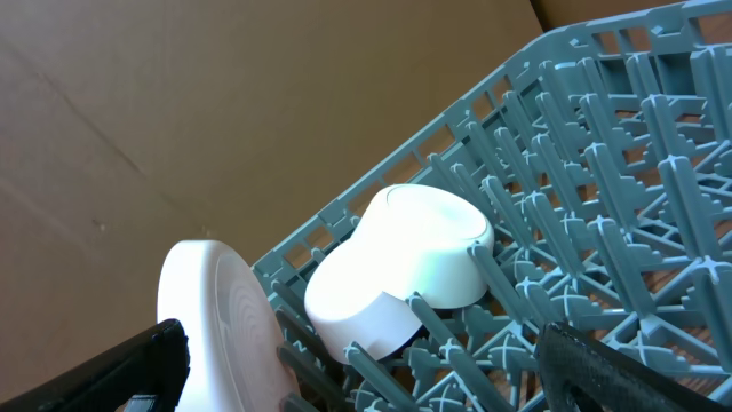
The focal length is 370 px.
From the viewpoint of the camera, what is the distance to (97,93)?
1.659ft

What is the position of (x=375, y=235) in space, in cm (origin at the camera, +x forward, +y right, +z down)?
(29.0, 1.0, 2.4)

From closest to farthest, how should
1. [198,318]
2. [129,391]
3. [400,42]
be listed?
[129,391] < [198,318] < [400,42]

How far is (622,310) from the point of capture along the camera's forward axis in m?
0.231

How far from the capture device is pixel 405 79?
23.91 inches

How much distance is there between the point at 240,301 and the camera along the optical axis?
0.808ft

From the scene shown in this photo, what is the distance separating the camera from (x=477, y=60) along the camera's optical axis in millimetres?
628

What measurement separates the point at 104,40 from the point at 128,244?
29.3 centimetres

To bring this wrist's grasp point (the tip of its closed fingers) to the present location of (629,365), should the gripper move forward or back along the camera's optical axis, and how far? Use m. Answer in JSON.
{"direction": "back", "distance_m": 0.027}

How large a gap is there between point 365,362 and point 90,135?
0.517 meters

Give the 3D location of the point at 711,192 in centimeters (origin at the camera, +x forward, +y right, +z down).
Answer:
(25.5, 24.3, -0.8)

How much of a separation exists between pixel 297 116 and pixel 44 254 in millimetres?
431

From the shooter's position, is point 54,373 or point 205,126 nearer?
point 205,126

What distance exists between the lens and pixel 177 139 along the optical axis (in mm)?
547

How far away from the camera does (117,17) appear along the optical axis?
0.487 metres

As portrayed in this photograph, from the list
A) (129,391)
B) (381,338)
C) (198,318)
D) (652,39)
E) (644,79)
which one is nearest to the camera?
(129,391)

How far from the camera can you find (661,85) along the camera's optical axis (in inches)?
13.96

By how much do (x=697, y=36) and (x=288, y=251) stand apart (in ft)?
1.412

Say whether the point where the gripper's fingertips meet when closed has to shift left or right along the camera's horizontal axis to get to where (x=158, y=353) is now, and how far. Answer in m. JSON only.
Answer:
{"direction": "left", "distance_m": 0.045}

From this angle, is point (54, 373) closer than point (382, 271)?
No

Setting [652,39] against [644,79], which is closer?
[644,79]

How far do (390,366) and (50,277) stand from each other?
22.21 inches

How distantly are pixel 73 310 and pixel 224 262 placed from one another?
20.23 inches

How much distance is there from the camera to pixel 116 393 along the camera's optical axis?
0.068m

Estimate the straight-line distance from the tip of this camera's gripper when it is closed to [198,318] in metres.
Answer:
0.139

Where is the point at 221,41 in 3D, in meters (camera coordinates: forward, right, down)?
(0.525, -0.202, -0.231)

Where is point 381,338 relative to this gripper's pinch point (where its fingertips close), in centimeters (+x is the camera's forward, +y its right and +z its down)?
(17.7, 1.4, 6.4)
